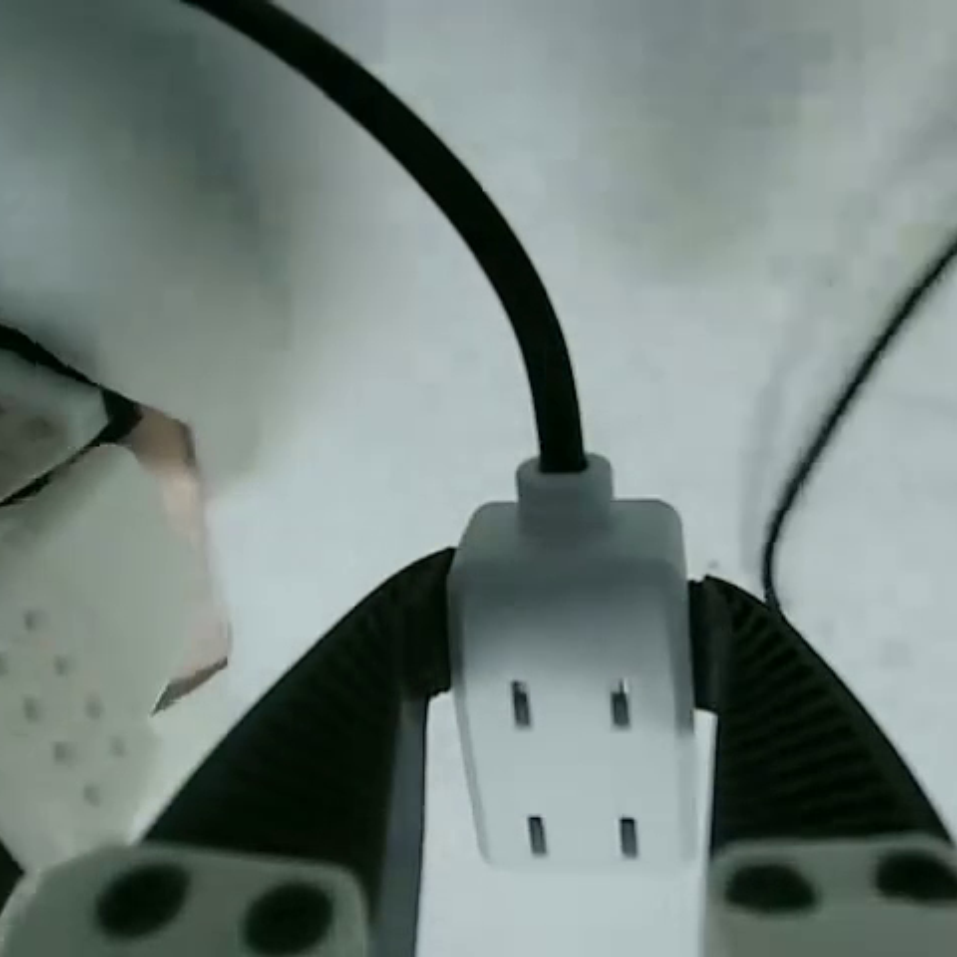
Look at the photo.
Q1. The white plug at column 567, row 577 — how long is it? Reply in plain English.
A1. close to 5.6 cm

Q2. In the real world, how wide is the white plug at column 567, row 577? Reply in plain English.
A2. 3.1 cm, roughly.

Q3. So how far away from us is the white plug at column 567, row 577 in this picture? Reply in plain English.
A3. Roughly 11.7 cm.

